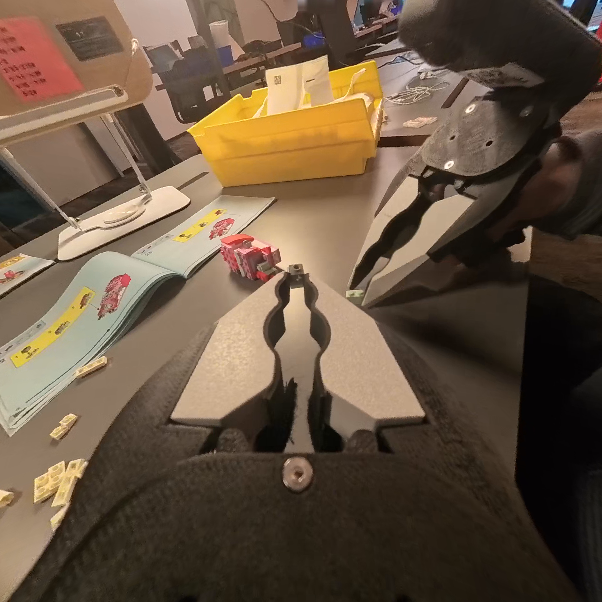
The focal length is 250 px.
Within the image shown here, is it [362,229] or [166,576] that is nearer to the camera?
[166,576]

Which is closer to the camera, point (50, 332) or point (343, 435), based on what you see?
point (343, 435)

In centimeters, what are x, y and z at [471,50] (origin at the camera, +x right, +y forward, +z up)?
(7.9, 11.7, 11.6)

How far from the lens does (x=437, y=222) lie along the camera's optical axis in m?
0.170

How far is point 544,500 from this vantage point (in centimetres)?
13.6

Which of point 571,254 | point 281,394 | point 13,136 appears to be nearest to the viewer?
point 281,394

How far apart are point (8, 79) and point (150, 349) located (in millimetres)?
413

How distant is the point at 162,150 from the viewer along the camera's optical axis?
8.475 feet

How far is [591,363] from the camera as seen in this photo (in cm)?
21.8

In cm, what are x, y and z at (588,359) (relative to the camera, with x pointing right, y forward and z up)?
(25.1, 22.2, -5.1)

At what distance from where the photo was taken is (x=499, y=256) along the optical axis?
228 mm

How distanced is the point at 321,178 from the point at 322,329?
0.388 meters

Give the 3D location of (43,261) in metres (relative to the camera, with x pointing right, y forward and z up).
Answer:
(-0.410, 0.401, 0.063)

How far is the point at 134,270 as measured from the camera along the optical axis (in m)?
0.284

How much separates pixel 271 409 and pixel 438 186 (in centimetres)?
20.9

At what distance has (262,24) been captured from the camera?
428.3 centimetres

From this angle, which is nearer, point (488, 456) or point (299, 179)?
point (488, 456)

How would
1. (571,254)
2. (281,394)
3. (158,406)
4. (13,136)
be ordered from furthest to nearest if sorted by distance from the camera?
(571,254) → (13,136) → (281,394) → (158,406)

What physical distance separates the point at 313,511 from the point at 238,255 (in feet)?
0.769

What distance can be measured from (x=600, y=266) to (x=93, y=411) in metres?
1.615

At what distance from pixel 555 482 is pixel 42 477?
30.9 centimetres

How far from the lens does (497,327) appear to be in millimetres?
181

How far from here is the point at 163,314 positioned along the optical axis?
0.260 m
